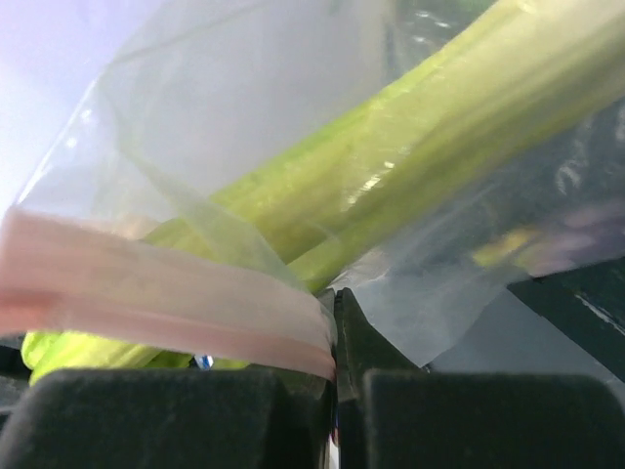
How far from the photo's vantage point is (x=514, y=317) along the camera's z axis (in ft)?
1.711

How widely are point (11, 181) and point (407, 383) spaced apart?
0.803 m

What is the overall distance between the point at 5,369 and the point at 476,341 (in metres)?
0.608

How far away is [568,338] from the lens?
1.433ft

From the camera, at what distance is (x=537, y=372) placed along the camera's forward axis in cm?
50.3

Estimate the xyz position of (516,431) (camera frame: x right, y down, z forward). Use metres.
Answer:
(0.015, 0.015, 0.030)

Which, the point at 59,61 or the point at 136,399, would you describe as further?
the point at 59,61

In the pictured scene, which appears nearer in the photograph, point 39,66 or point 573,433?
point 573,433

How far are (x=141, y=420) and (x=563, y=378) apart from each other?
1.32 inches

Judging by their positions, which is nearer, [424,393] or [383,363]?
[424,393]

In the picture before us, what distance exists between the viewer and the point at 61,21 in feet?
1.810

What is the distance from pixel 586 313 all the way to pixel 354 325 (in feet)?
1.319

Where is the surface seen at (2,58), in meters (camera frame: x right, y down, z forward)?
(-0.396, -0.226, 0.567)

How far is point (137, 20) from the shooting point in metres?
0.567

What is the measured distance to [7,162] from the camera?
2.160 feet

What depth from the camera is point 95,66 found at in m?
0.592

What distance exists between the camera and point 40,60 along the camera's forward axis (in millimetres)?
575

